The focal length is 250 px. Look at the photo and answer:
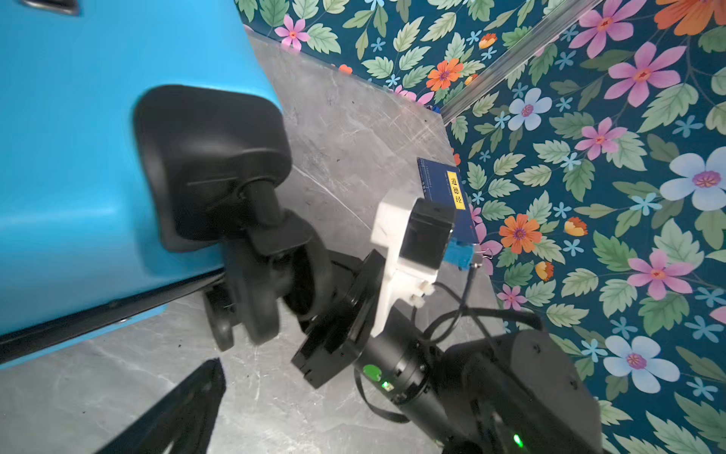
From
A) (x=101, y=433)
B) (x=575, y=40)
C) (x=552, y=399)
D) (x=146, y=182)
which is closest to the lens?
(x=146, y=182)

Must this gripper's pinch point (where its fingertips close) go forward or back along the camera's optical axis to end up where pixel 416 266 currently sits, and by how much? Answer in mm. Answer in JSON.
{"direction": "forward", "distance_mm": 64}

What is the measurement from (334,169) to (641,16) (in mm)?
596

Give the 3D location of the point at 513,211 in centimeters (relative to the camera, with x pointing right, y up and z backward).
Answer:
(39.5, 4.0, -60.9)

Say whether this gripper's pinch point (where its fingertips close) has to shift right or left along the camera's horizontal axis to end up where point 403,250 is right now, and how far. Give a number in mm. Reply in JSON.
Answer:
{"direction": "right", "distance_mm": 35}

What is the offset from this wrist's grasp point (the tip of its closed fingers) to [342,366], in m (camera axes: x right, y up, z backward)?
(-0.004, -0.035, -0.076)

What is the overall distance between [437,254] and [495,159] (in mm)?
612

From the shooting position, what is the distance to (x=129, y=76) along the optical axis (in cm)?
10.2

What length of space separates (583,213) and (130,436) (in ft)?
2.255

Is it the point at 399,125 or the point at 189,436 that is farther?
the point at 399,125

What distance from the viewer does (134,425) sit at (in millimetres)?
65

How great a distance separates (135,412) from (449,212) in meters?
0.309

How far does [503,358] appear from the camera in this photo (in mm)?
138

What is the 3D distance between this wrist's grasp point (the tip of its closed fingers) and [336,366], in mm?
86

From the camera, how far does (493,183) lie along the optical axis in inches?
25.44

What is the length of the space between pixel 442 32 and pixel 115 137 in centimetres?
62.7

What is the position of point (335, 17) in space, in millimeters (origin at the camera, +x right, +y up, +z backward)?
(-25, 365, -468)

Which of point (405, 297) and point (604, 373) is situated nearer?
point (405, 297)

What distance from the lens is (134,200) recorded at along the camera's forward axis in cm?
10.1

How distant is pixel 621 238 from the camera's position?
1.509 ft

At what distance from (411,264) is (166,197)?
131 millimetres

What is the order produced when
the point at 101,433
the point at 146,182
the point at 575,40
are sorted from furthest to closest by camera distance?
the point at 575,40 → the point at 101,433 → the point at 146,182

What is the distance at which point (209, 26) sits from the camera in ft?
0.406

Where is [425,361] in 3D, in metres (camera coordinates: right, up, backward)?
(0.058, -0.093, -0.191)

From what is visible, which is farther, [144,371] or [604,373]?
[604,373]

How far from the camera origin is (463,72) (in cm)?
63.0

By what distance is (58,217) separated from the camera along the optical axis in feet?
0.282
